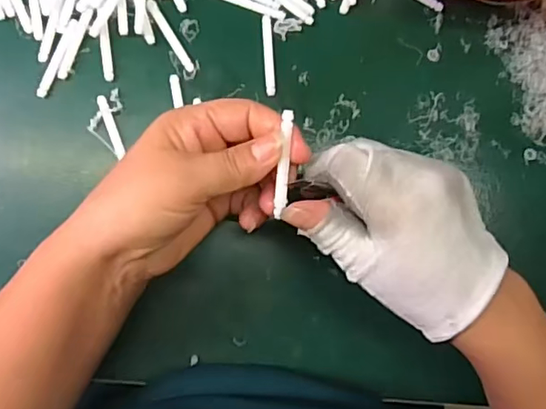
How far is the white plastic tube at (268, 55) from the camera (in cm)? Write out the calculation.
Edges: (266, 15), (270, 97)
Real size ≈ 5.9 cm
Apparent size = √((270 - 266)² + (97 - 15)²) = 82 px
Focal length ≈ 520 px
Distance from the camera = focal length · real size / apparent size = 520 · 5.9 / 82 = 37.4 cm
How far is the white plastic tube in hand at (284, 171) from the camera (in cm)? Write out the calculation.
Edges: (288, 109), (278, 220)
Real size ≈ 6.0 cm
Apparent size = √((288 - 278)² + (220 - 109)²) = 111 px
Distance from the camera = focal length · real size / apparent size = 520 · 6.0 / 111 = 28.1 cm
